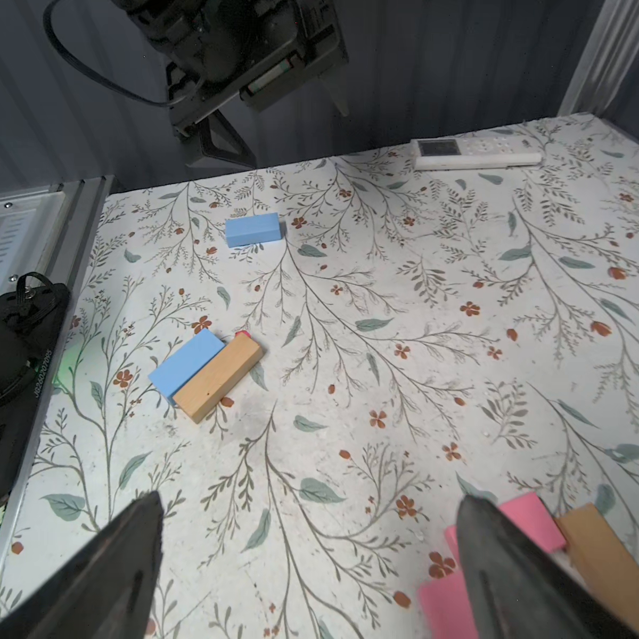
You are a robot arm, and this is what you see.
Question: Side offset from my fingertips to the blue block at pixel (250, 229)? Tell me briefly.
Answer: Best guess: 7.4 centimeters left.

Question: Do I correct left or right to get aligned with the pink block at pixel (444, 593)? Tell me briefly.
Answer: Right.

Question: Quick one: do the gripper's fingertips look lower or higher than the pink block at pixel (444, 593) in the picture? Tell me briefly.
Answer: In the picture, the gripper's fingertips appear higher than the pink block at pixel (444, 593).

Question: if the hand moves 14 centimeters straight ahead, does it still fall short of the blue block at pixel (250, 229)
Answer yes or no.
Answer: Yes

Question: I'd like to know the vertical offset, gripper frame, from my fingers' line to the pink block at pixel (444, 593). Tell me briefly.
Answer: Moving 12.6 centimeters down aligns it.

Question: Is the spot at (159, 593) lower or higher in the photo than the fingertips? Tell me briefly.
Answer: The spot at (159, 593) is lower in the photo.

